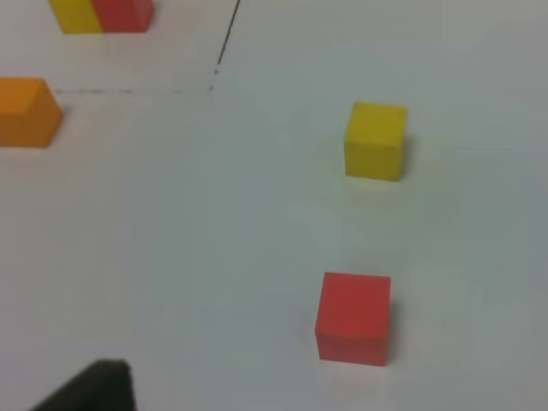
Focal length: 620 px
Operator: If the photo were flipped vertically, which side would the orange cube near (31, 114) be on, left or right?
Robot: left
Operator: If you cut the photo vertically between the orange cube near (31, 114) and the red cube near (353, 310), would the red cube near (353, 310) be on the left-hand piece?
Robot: no
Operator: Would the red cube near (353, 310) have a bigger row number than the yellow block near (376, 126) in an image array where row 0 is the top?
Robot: yes
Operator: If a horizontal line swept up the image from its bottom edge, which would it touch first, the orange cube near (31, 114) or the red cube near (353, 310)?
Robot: the red cube
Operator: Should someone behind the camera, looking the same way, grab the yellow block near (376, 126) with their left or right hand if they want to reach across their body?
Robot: left
